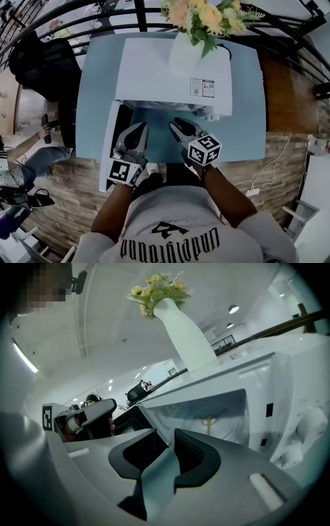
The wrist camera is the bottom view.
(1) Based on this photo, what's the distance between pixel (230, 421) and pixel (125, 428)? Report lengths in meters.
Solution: About 0.362 m
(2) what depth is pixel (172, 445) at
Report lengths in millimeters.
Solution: About 308 mm
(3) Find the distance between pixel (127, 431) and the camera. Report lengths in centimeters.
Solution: About 24.6 cm
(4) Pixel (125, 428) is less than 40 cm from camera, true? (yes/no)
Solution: Yes
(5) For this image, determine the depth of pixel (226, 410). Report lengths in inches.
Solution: About 10.4 in
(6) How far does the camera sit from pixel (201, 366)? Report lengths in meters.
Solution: About 0.192 m
